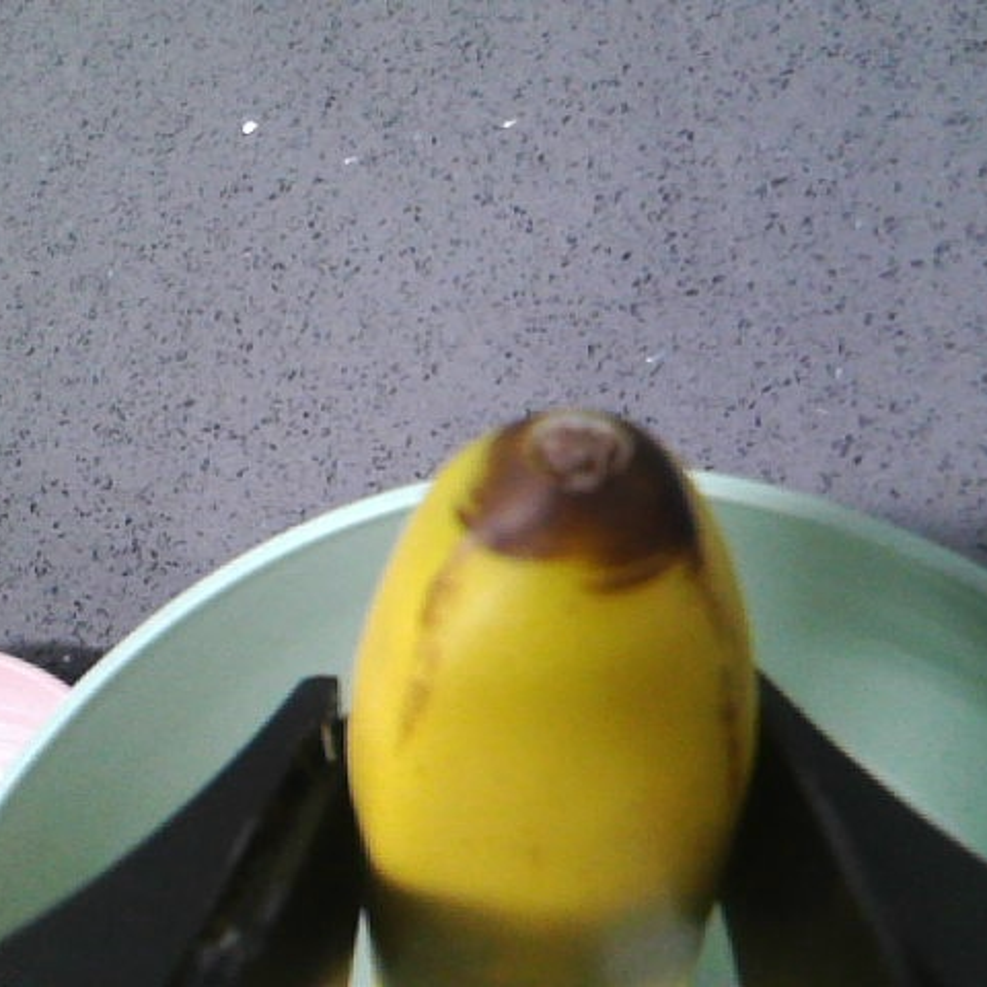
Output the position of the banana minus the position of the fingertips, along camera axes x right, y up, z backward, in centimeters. (0.0, 1.2, 3.8)
